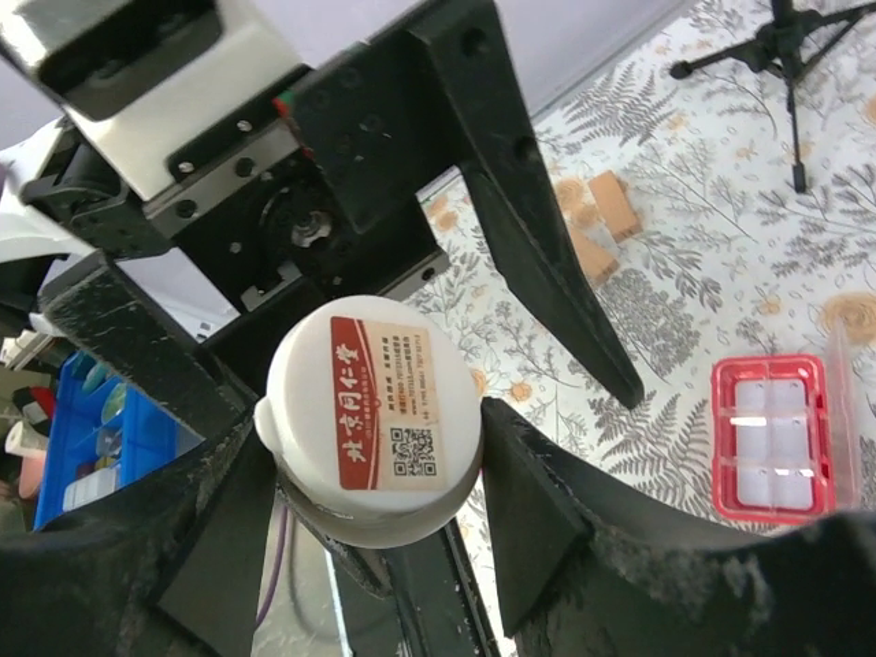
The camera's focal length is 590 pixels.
Estimate how far from the lens the orange label is.
Approx. 100 mm

If you measured the orange label with a tape, what would you get along its longest side?
Approx. 30 mm

Compute the norm of the vector from the orange label at (390, 455) to the white round plastic bottle at (370, 407).
Approx. 9 mm

